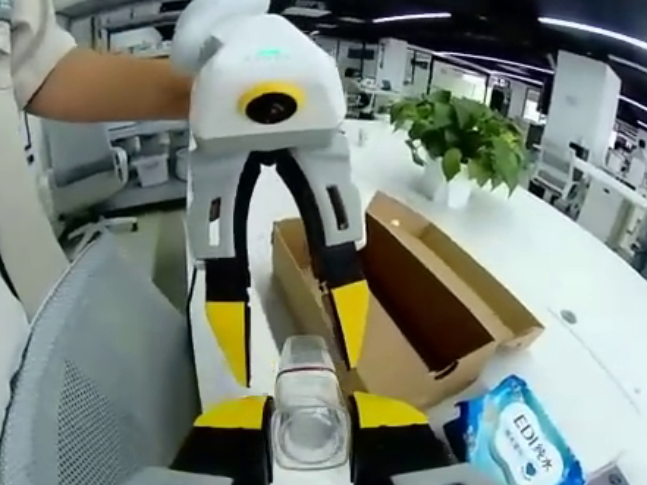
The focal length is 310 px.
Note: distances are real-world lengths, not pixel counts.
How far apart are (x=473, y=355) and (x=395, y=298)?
178mm

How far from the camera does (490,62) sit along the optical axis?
4759 millimetres

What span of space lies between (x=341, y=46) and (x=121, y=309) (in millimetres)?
7009

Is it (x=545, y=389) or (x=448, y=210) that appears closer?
(x=545, y=389)

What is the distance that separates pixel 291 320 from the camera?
393mm

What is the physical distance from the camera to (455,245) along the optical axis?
50.6 cm

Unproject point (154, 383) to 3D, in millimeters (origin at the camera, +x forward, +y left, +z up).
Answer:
(259, 173, -143)

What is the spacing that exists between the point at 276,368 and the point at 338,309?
0.680 feet

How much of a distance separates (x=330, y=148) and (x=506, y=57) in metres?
6.626

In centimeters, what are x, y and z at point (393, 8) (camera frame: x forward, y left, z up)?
(437.0, -133.2, 434.2)

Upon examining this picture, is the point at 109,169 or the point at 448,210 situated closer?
the point at 448,210

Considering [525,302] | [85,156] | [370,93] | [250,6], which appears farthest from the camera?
[370,93]

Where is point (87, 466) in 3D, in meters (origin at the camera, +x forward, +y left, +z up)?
(0.129, 0.172, -0.162)

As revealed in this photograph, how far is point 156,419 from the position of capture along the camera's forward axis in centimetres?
23.7

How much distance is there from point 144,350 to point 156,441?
9.6cm

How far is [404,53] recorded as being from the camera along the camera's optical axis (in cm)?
549.9

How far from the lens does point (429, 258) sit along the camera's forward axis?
507 millimetres

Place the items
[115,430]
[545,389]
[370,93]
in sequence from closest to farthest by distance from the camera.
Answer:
[115,430]
[545,389]
[370,93]

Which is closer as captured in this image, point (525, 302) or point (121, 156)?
point (525, 302)

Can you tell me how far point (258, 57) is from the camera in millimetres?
107

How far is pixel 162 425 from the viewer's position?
240mm

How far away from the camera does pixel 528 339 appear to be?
12.43 inches

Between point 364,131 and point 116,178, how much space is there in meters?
1.533
